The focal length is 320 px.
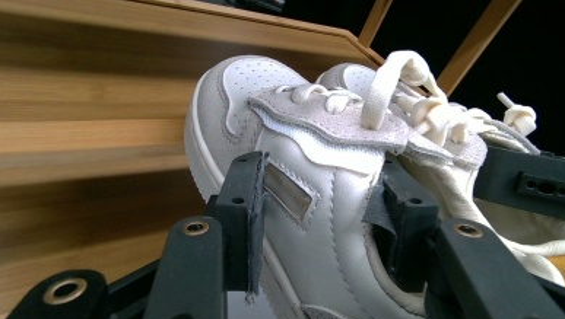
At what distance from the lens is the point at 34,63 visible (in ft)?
0.62

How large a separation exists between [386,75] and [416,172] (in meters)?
0.04

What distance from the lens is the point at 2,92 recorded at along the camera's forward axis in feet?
0.53

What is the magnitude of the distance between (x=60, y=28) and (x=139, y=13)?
0.08 metres

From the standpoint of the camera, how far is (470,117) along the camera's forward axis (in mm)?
140

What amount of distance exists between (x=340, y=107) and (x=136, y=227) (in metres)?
0.29

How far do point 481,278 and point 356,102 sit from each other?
78 millimetres

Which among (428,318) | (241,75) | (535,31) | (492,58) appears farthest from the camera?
(492,58)

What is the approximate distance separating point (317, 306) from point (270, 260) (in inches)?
0.76

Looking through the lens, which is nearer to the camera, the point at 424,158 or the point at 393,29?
the point at 424,158

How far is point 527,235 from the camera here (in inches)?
5.38

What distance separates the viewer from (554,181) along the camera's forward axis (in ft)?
0.36

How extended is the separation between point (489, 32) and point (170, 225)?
37.5 cm

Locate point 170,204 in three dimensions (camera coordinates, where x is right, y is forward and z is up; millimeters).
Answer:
(-129, 364, -52)

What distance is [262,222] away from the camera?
0.303ft

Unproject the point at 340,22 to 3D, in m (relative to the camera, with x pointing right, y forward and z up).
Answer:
(0.255, 1.386, 0.599)

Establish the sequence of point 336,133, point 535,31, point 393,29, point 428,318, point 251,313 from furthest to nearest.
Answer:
point 393,29, point 535,31, point 251,313, point 336,133, point 428,318

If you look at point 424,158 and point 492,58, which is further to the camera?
point 492,58

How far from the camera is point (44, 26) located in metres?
0.22

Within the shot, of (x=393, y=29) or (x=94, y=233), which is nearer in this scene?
(x=94, y=233)

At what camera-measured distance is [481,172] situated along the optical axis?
0.13 m

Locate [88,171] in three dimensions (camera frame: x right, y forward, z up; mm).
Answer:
(-220, 359, -13)

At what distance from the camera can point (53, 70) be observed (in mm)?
188
